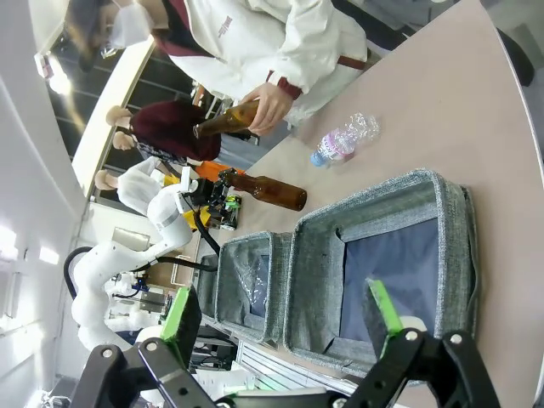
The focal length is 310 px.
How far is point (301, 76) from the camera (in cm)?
62.6
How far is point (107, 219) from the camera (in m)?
5.640
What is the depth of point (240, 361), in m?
1.091
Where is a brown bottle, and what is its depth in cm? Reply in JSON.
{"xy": [269, 190], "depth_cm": 66.2}
